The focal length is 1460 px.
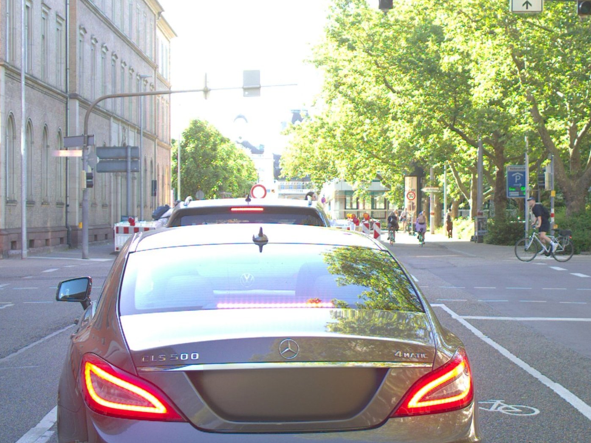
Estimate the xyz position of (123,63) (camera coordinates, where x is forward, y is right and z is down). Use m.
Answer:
(66.89, -7.88, -7.17)

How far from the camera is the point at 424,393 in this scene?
5.81 m

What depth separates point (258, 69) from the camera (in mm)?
48043

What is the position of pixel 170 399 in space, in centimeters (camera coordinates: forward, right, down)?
(564, -49, 68)

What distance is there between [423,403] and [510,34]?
45634mm

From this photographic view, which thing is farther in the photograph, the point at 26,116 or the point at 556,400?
the point at 26,116

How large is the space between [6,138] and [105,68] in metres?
17.2

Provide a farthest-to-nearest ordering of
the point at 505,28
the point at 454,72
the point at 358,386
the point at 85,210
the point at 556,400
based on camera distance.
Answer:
the point at 454,72 → the point at 85,210 → the point at 505,28 → the point at 556,400 → the point at 358,386

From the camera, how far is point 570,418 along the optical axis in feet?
35.1

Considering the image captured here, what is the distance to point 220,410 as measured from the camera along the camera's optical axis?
18.6ft

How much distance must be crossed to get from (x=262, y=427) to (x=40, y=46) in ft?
149

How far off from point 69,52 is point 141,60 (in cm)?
1949

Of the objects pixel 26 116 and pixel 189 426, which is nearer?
pixel 189 426

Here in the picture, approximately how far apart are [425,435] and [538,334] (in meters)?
12.9

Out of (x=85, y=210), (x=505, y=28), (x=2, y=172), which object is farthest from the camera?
(x=85, y=210)

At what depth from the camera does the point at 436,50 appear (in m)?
66.1

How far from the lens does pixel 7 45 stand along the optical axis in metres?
44.4

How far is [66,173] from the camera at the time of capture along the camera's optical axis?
177ft

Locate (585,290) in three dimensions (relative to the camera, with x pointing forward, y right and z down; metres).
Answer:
(28.13, 5.62, 1.32)

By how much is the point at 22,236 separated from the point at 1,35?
616cm

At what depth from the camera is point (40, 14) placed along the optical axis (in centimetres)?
4965

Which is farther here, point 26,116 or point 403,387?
point 26,116

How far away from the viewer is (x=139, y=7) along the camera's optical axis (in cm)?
7268
